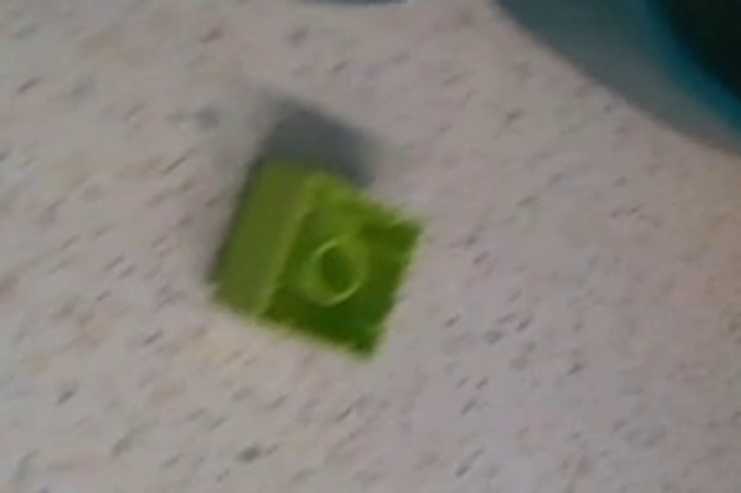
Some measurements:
Q1. What would you say the width of the loose lime brick near x=318, y=253 is?
[1] 37 millimeters
[2] 63 millimeters
A1. 1

Q2. If I'm looking through this camera, how far away is the loose lime brick near x=318, y=253?
[1] 492 millimeters
[2] 1873 millimeters
[3] 252 millimeters
[4] 961 millimeters
A2. 3

